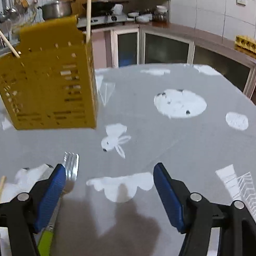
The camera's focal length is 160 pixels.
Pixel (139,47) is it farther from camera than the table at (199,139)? Yes
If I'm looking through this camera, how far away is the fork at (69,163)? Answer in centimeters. Close to 20cm.
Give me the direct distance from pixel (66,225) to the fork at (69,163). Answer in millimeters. I'd say 86mm.
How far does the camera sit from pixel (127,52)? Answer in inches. Estimated at 54in.
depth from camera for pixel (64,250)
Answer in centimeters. It's 12cm away.
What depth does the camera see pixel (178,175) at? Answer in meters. 0.19m from the camera.
